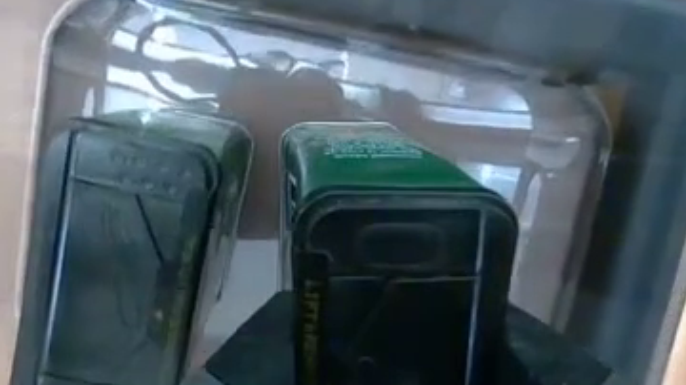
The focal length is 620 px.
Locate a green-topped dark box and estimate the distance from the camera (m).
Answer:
[376,263], 0.084 m

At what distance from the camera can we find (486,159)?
19.8 centimetres

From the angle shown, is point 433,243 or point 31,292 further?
point 31,292

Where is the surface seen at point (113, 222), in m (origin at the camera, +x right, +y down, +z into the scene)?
(-0.040, 0.005, 0.106)

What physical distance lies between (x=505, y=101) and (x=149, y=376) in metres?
0.136

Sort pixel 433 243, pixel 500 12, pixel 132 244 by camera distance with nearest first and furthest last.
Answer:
pixel 433 243 < pixel 132 244 < pixel 500 12

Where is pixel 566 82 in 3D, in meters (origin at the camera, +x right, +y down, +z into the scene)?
(0.070, -0.034, 0.196)

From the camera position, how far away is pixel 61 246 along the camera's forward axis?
10.7 cm

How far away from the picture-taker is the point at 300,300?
0.084 m

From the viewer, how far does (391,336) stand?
8.5 cm

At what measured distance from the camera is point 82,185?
105 millimetres

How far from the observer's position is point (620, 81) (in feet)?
0.626

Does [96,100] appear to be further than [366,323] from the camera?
Yes

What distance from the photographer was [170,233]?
10.8 cm

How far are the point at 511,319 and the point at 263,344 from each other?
0.120ft

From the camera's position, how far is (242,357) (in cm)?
7.8
